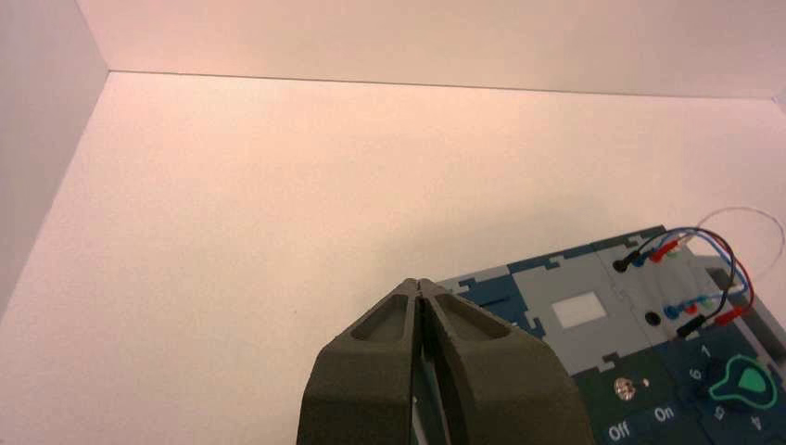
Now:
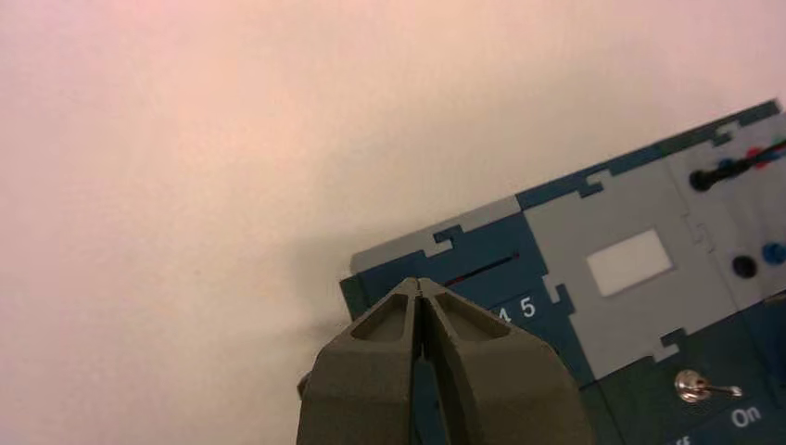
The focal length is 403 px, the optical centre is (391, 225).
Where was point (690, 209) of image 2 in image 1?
[615, 282]
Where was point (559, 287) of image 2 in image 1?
[535, 319]
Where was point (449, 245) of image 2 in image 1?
[467, 288]
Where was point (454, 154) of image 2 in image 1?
[467, 252]
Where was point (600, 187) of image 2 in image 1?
[557, 265]
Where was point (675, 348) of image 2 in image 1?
[612, 364]
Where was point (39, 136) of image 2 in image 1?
[207, 220]
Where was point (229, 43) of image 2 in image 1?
[327, 176]
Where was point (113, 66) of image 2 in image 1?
[257, 184]
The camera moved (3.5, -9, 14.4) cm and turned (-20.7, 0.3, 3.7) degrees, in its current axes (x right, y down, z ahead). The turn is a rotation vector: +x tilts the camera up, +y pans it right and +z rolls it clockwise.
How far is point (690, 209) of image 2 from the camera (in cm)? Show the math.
In image 1: (615, 282)
Lens distortion: small
Corrected for the turn = (615, 282) rotated by (20.7, -0.3, -3.7) degrees = (615, 120)
Shift in y = 120 - 209 = -89 px
Pixels from centre = 120 - 225 = -105 px
Depth = (focal length * move down - pixels from centre * move ahead) / shift = (403 * (-9) - (-105) * 14.4) / (-89) = (-3627 - (-1512)) / (-89) = -2115 / (-89) = 23.8 cm
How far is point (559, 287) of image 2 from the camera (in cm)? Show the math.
In image 1: (535, 319)
Lens distortion: small
Corrected for the turn = (535, 319) rotated by (20.7, -0.3, -3.7) degrees = (532, 162)
Shift in y = 162 - 287 = -125 px
Pixels from centre = 162 - 225 = -63 px
Depth = (focal length * move down - pixels from centre * move ahead) / shift = (403 * (-9) - (-63) * 14.4) / (-125) = (-3627 - (-907.2)) / (-125) = -2719.8 / (-125) = 21.8 cm
